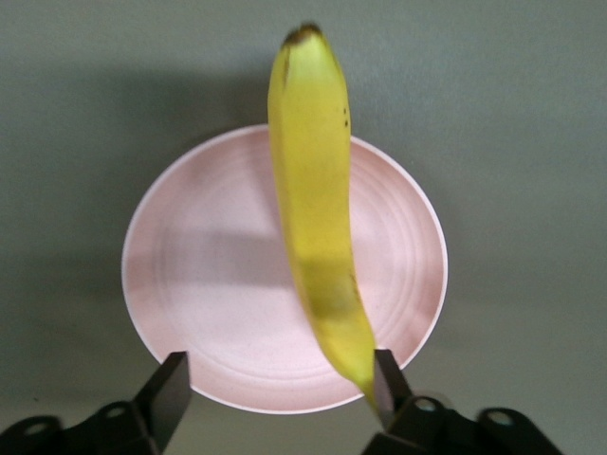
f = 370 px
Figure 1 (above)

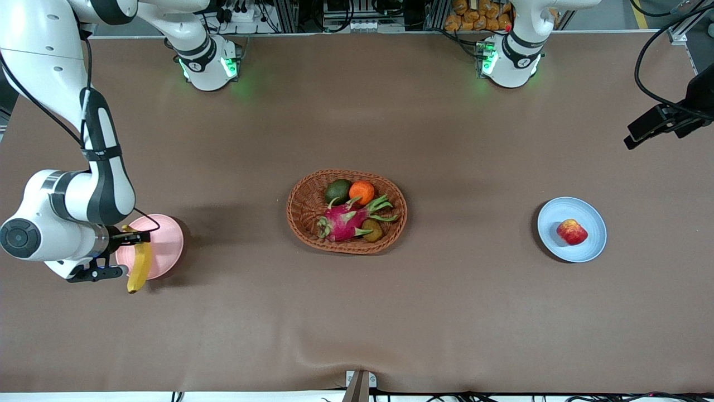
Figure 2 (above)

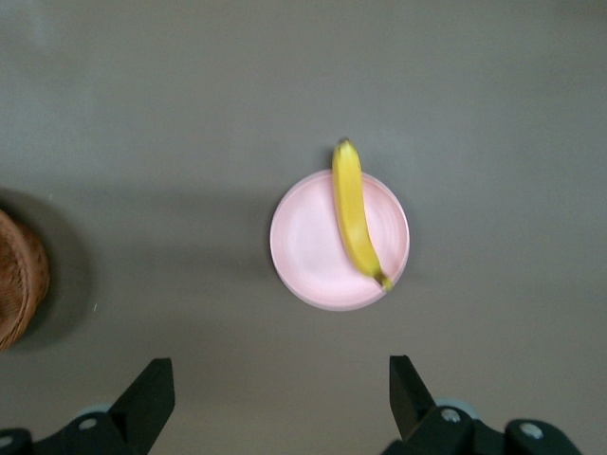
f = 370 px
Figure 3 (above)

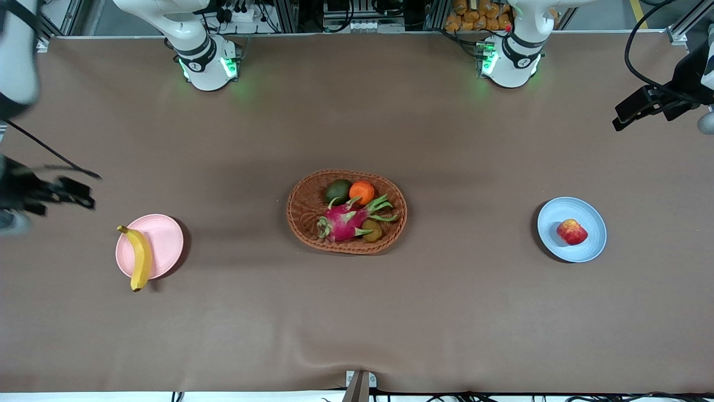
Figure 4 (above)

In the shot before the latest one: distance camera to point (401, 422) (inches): 5.1
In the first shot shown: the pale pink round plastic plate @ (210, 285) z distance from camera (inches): 9.3
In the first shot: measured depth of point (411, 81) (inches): 8.2
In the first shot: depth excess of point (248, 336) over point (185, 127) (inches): 1.4
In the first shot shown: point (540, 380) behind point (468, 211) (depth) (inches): 2.0
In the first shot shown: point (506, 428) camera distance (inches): 3.7
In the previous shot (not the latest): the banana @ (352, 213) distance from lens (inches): 20.0
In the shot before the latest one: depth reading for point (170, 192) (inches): 21.3
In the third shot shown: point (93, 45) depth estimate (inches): 20.2
